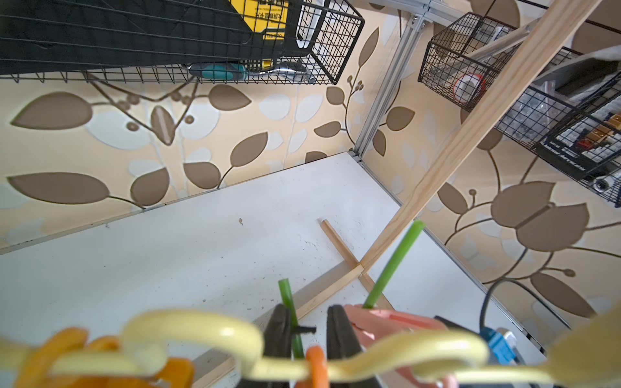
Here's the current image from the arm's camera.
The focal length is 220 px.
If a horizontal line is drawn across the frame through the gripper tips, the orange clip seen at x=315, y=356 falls below it.
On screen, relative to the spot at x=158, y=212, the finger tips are lower.
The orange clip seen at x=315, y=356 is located 31 mm from the end effector's fingertips.
